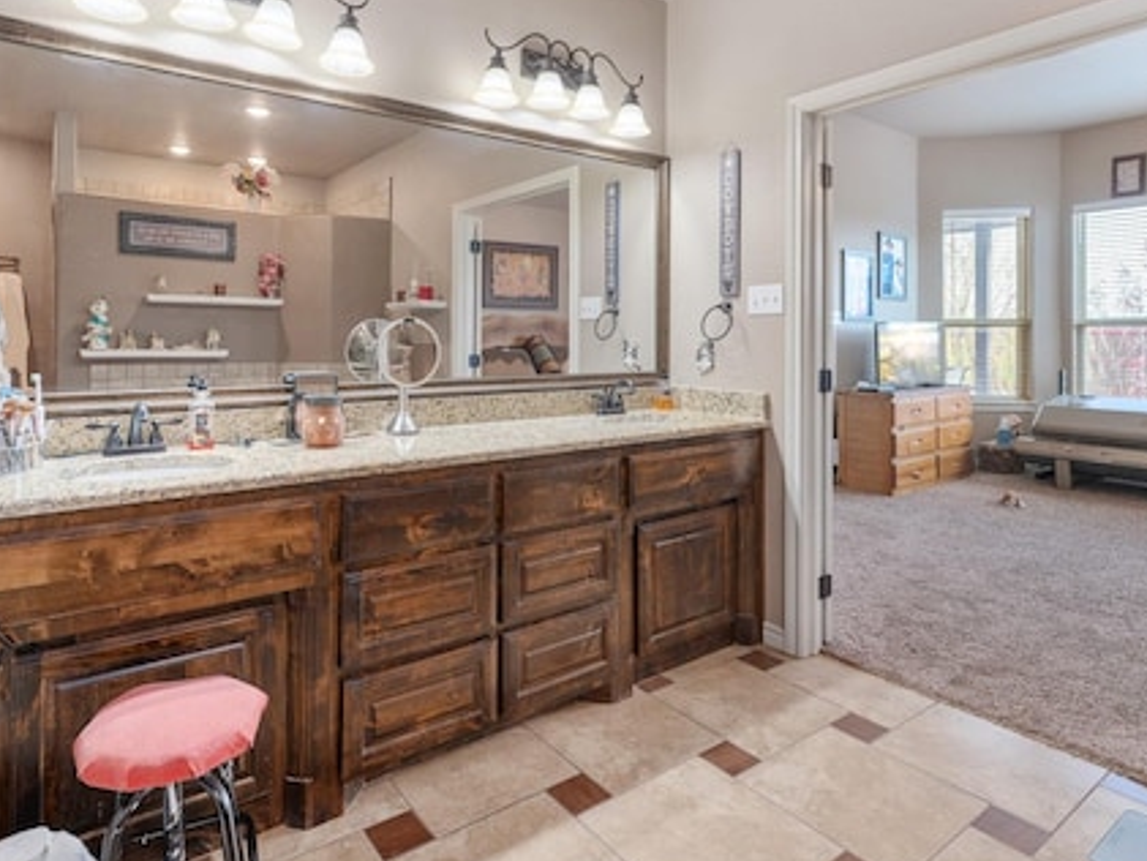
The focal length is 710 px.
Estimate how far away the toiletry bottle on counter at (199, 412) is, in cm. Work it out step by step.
Edge pixels: (201, 376), (200, 450)
Physical size ≈ 21.7 cm
Size in the image = √((201 − 200)² + (450 − 376)²) = 74 px
Distance from the camera = focal length × physical size ÷ size in the image = 710 × 21.7 ÷ 74 = 208.2 cm
